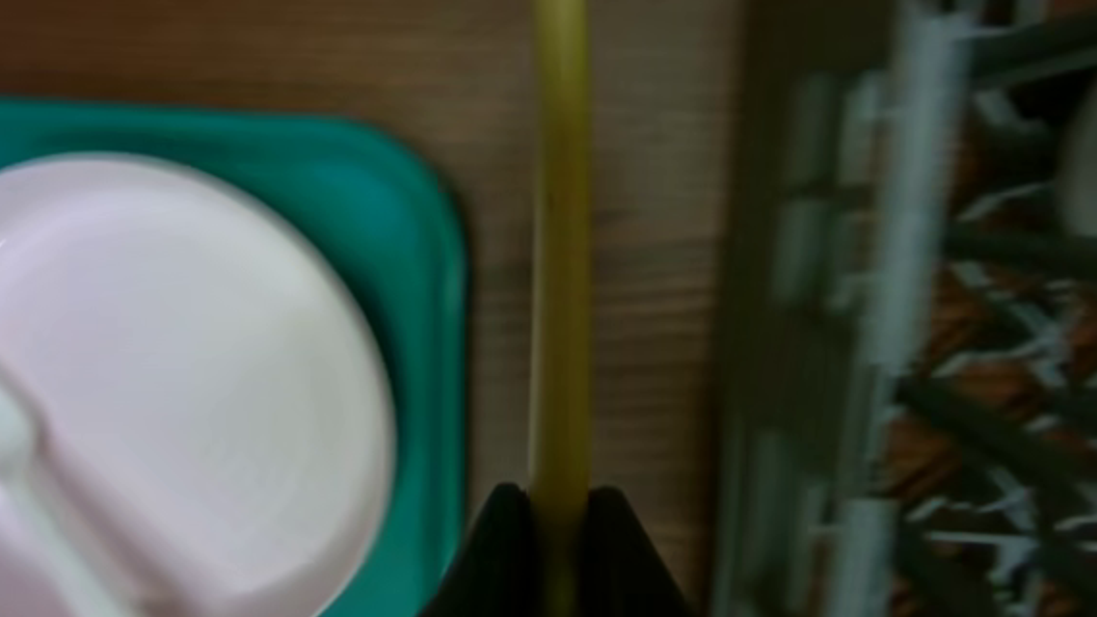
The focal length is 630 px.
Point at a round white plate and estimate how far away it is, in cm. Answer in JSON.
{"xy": [164, 319], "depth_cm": 22.2}
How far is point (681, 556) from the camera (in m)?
0.241
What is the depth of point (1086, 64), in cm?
17.6
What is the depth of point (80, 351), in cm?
22.4
